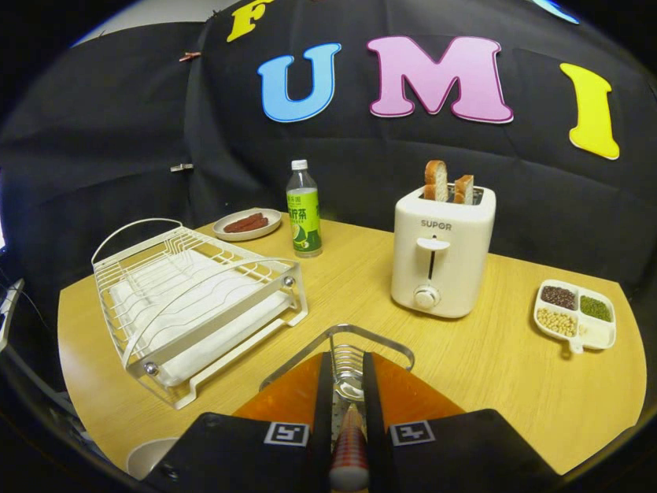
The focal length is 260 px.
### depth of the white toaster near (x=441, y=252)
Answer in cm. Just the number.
26.9

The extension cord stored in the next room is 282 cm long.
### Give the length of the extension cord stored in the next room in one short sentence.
The extension cord is 282 cm long.

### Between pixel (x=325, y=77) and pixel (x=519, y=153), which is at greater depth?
pixel (x=325, y=77)

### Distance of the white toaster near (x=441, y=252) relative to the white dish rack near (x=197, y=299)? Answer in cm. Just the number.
37.5

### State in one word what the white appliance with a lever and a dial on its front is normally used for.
Toasting

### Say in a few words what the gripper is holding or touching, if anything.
Possibly a metal utensil with coils

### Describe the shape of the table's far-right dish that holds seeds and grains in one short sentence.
It is a roughly square dish with rounded corners and separate compartments.

